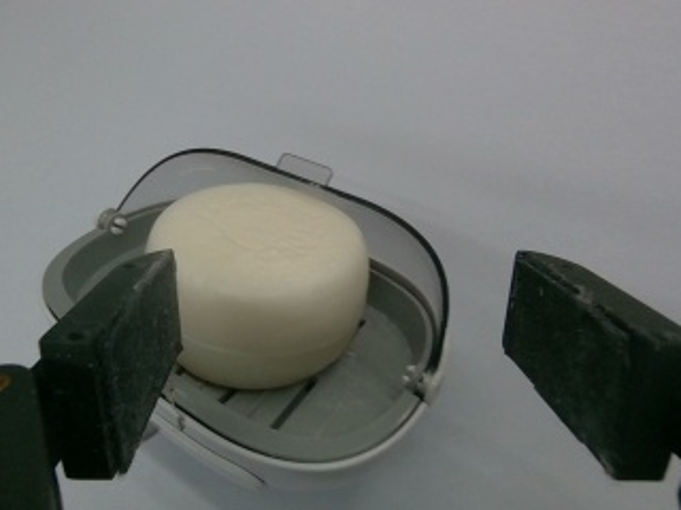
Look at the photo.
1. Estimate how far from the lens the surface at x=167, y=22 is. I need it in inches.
12.3 in.
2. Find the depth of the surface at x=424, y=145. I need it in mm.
222 mm.
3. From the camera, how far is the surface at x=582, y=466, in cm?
14.9 cm.
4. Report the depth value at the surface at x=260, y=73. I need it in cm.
26.8 cm.
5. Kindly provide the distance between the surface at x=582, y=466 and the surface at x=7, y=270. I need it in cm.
26.1 cm.
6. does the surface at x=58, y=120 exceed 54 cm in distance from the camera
No.
